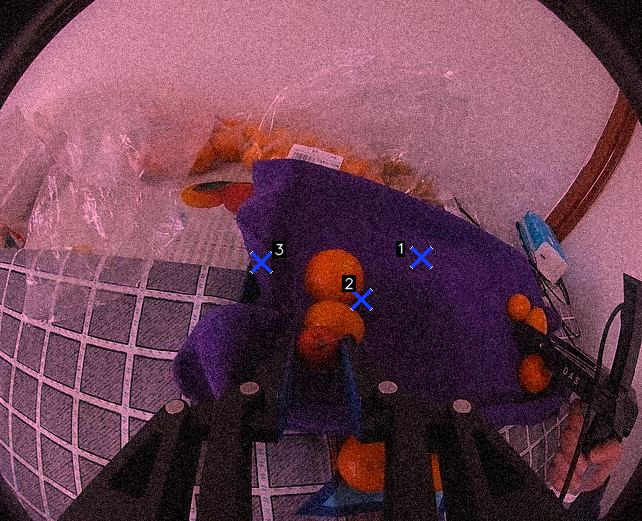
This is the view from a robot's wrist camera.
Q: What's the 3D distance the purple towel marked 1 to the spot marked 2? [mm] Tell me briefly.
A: 93 mm or so.
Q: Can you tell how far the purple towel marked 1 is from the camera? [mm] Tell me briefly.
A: Estimated at 227 mm.
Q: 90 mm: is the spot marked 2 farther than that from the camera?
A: Yes
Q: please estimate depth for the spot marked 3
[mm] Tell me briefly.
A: Close to 136 mm.
